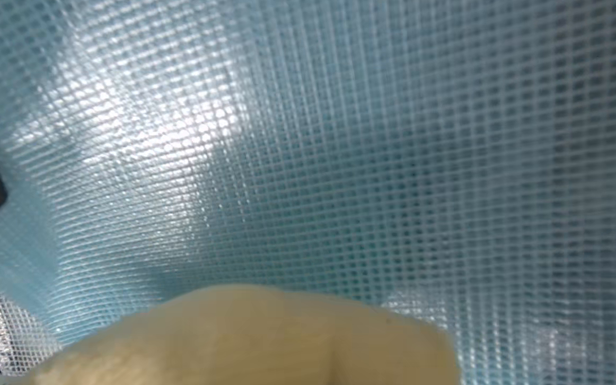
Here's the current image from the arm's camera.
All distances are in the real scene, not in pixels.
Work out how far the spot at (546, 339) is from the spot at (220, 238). 97mm
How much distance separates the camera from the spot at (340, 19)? 96mm
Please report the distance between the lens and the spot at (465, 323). 113mm
